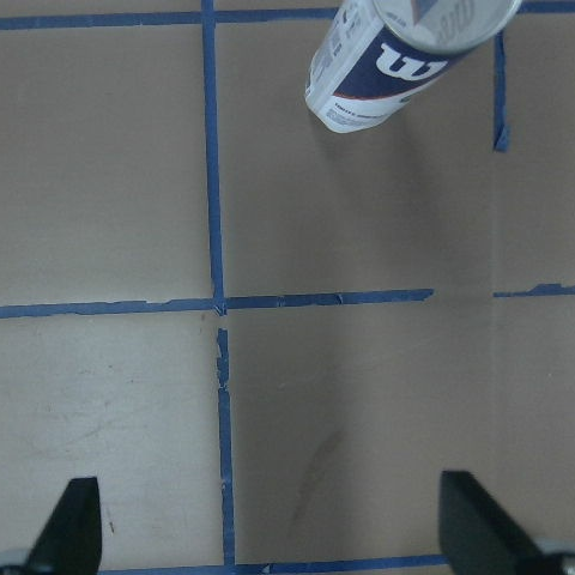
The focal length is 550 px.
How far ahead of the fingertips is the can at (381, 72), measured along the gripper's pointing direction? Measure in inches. 6.7 inches.
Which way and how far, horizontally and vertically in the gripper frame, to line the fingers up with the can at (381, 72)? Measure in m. You'd move 0.078 meters to the right and 0.164 meters up.
